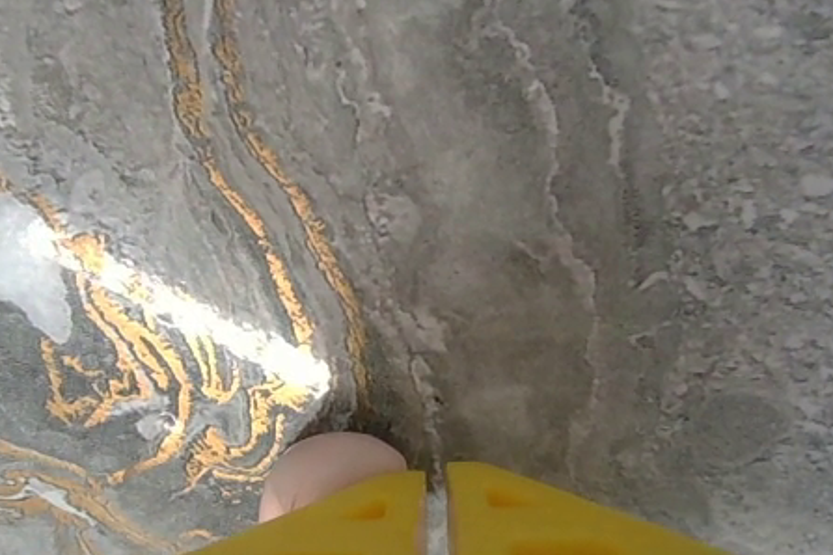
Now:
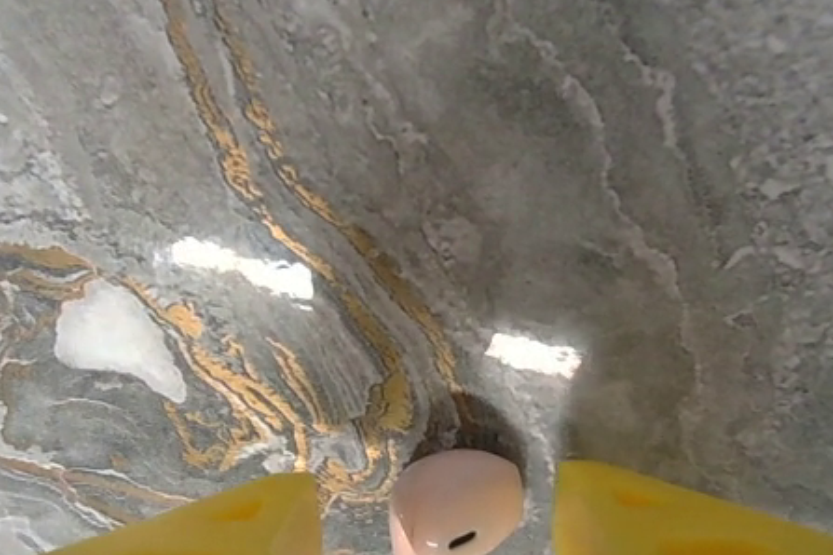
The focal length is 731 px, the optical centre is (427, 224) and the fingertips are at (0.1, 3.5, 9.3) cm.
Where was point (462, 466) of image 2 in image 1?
[353, 448]
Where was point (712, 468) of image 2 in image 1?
[589, 485]
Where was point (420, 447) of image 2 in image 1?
[309, 427]
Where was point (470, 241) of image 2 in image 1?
[409, 221]
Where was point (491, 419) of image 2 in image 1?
[388, 407]
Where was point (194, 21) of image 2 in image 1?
out of view
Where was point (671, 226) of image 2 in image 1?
[599, 240]
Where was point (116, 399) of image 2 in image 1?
out of view
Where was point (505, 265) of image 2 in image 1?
[438, 251]
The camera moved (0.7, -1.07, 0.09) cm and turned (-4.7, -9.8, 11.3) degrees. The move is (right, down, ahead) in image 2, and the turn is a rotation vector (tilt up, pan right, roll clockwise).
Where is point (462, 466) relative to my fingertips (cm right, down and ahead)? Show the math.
In image 1: (353, 448)
Lens distortion: small
With the camera's turn undone = (353, 448) rotated by (4.7, 9.8, -11.3) degrees = (517, 382)
Parallax in y = 382 - 466 = -84 px
Pixels from centre = 382 - 224 = 158 px
Depth = (focal length * move down - pixels from centre * move ahead) / parallax = (731 * (-1.07) - 158 * 0.09) / (-84) = (-782.17 - 14.22) / (-84) = -796.39 / (-84) = 9.5 cm
Right of the camera = (x - centre x) * depth / focal length = (462 - 427) * 9.5 / 731 = 0.5 cm
Down from the camera = (y - centre y) * depth / focal length = (466 - 224) * 9.5 / 731 = 3.1 cm
Offset = (right, down, depth) - fingertips = (0.5, 3.1, 9.5) - (0.1, 3.5, 9.3) = (0.4, -0.4, 0.2) cm
If I closed now, would that point be between the fingertips? yes
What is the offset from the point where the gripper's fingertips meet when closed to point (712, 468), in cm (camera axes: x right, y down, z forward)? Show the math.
In image 1: (589, 485)
Lens distortion: small
With the camera's turn undone = (589, 485) rotated by (4.7, 9.8, -11.3) degrees = (765, 383)
Parallax in y = 383 - 468 = -85 px
Pixels from centre = 383 - 224 = 159 px
Depth = (focal length * move down - pixels from centre * move ahead) / parallax = (731 * (-1.07) - 159 * 0.09) / (-85) = (-782.17 - 14.31) / (-85) = -796.48 / (-85) = 9.4 cm
Right of the camera = (x - centre x) * depth / focal length = (712 - 427) * 9.4 / 731 = 3.7 cm
Down from the camera = (y - centre y) * depth / focal length = (468 - 224) * 9.4 / 731 = 3.1 cm
Offset = (right, down, depth) - fingertips = (3.7, 3.1, 9.4) - (0.1, 3.5, 9.3) = (3.6, -0.4, 0.1) cm
If I closed now, would that point be between the fingertips? maybe
